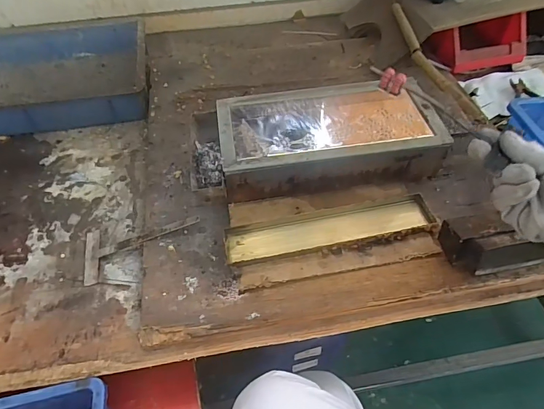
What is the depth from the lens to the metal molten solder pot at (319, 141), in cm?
61.2
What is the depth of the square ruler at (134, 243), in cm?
55.9
